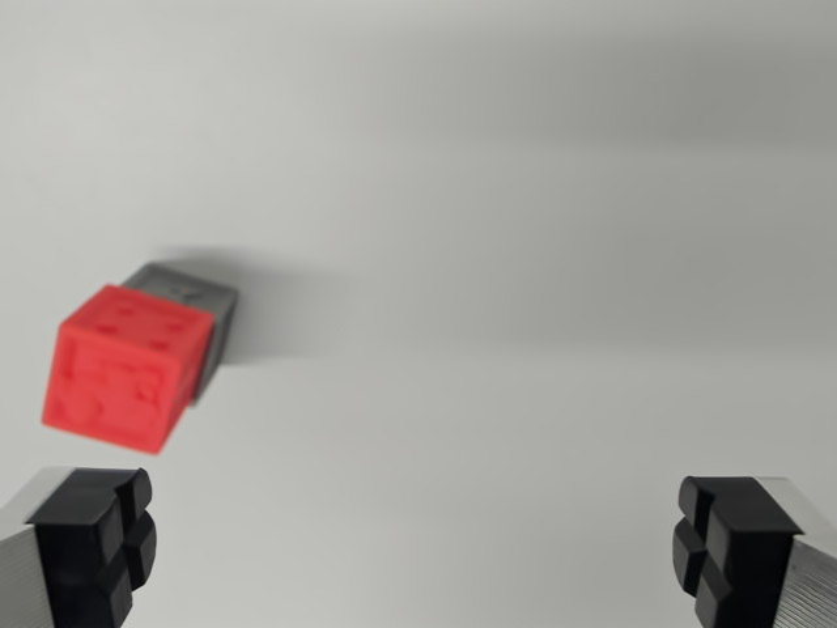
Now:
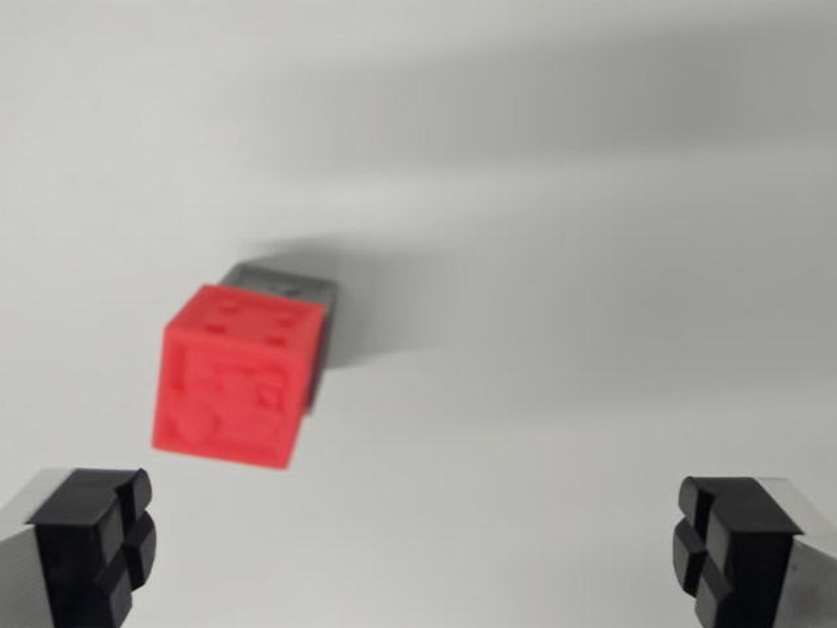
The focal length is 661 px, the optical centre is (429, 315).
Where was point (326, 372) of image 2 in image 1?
[220, 368]
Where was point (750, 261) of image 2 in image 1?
[599, 313]
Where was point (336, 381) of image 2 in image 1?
[229, 377]
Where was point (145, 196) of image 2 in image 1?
[68, 194]
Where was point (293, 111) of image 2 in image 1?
[210, 137]
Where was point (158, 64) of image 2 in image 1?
[90, 81]
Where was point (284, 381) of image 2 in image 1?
[161, 380]
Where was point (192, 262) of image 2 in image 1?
[107, 257]
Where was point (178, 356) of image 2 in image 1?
[69, 350]
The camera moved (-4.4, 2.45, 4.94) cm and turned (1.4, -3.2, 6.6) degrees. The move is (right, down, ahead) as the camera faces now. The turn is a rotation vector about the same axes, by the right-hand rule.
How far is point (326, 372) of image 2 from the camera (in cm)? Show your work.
In image 1: (220, 368)
Lens distortion: small
With the camera's turn undone = (220, 368) rotated by (-1.4, 3.2, -6.6) degrees = (268, 405)
Shift in x = 268 − 326 = -58 px
Pixels from centre = 268 − 429 = -161 px
Depth = (focal length × move right − pixels from centre × move ahead) / shift = (661 × (-4.4) − (-161) × 4.94) / (-58) = (-2908.4 − (-795.34)) / (-58) = -2113.06 / (-58) = 36.4 cm
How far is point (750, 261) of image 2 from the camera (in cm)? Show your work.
In image 1: (599, 313)
Lens distortion: small
With the camera's turn undone = (599, 313) rotated by (-1.4, 3.2, -6.6) degrees = (638, 307)
Shift in x = 638 − 750 = -112 px
Pixels from centre = 638 − 429 = 209 px
Depth = (focal length × move right − pixels from centre × move ahead) / shift = (661 × (-4.4) − 209 × 4.94) / (-112) = (-2908.4 − 1032.46) / (-112) = -3940.86 / (-112) = 35.2 cm
